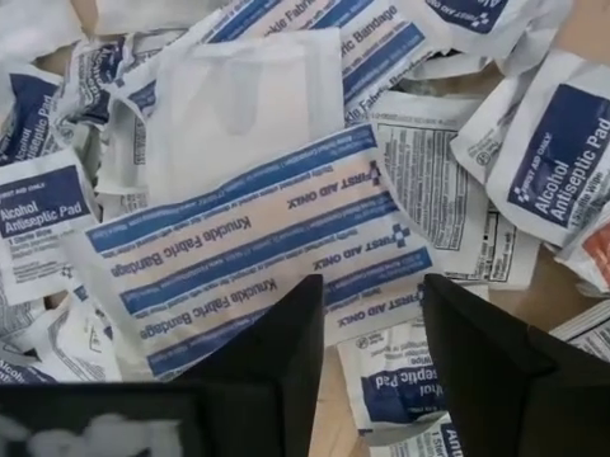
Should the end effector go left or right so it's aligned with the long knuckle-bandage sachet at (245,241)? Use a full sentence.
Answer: From the hand's current position, the long knuckle-bandage sachet at (245,241) is to the left.
